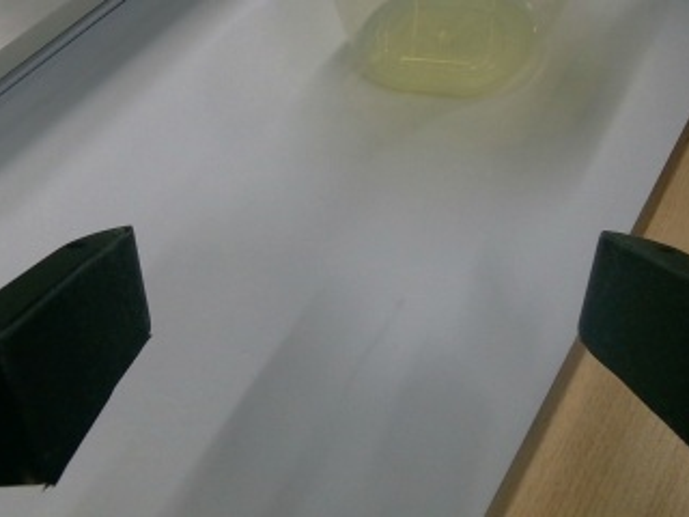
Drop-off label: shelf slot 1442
Find the distance between pixel (138, 138) and the round container located at (451, 44). Tell me briefly.
About 132 millimetres apart.

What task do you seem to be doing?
Probably reaching for an object

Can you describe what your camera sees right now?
My two dark gripper fingers are open on either side of the view, above a smooth white surface. A clear, yellowish-tinted container sits near the top of the view, partly cut off by the edge. Light brown wood is visible along the right side.

what is distance of the round container located at (451, 44) to the camera
Answer in a sentence.
Its depth is about 192 millimetres.

Is it more than 300 millimetres from the camera to pixel (472, 138)?
No.

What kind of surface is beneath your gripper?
A smooth white surface

Compare the depth of pixel (5, 250) and pixel (623, 457). Which is farther? Answer in a sentence.
Pixel (5, 250) is farther.

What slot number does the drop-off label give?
Slot 1442

